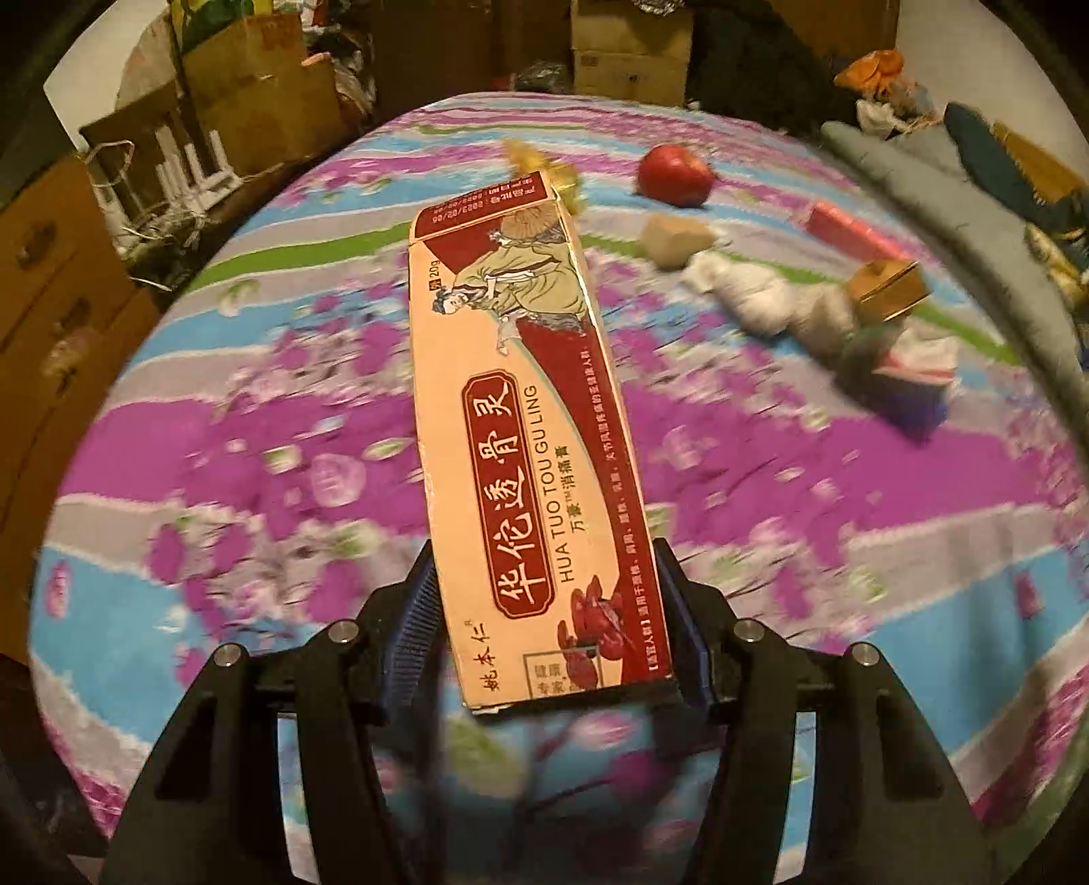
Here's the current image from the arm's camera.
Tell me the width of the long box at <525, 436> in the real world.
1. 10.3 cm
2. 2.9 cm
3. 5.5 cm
3. 5.5 cm
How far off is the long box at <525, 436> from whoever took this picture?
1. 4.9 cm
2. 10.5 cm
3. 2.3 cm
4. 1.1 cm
2. 10.5 cm
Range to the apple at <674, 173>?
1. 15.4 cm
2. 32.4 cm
2. 32.4 cm
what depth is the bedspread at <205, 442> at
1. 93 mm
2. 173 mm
2. 173 mm
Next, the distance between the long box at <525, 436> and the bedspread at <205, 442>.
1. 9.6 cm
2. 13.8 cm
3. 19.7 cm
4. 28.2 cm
3. 19.7 cm
